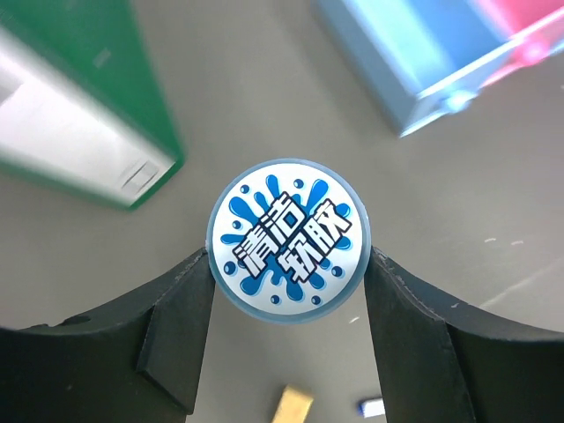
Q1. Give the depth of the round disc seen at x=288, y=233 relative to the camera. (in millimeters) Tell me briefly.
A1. Approximately 131 millimeters.

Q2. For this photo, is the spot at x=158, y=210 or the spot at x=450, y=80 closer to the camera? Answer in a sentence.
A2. The spot at x=450, y=80 sits closer.

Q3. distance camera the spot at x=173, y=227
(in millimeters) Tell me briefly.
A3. Looks like 307 millimeters.

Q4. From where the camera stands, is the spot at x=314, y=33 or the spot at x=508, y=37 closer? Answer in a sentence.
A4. The closer one is the spot at x=508, y=37.

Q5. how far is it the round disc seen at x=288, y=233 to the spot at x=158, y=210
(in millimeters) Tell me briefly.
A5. Around 216 millimeters.

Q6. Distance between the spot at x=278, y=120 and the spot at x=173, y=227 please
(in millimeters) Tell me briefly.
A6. Roughly 137 millimeters.

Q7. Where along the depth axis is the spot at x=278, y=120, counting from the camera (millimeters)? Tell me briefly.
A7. Depth: 317 millimeters.

